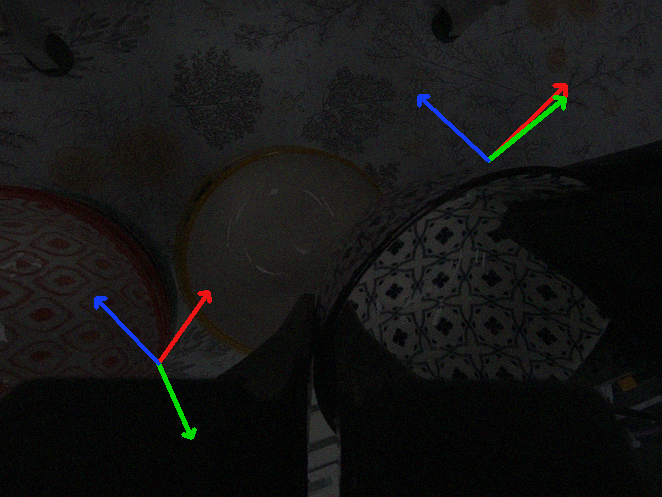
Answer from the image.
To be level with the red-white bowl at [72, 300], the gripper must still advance 1.1 inches.
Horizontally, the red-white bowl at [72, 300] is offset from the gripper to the left.
